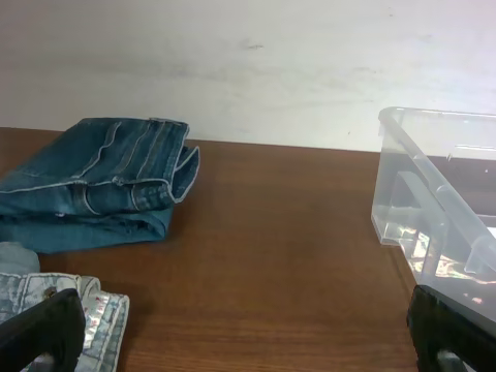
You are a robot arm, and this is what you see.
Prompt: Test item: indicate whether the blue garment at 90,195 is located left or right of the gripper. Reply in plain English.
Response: The answer is left.

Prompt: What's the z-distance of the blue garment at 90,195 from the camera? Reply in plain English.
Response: I'd say 34.7 centimetres.

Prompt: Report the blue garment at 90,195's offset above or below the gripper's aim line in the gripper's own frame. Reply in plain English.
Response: It's 8.9 centimetres down in the gripper's frame.

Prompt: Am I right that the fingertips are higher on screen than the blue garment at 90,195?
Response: No.

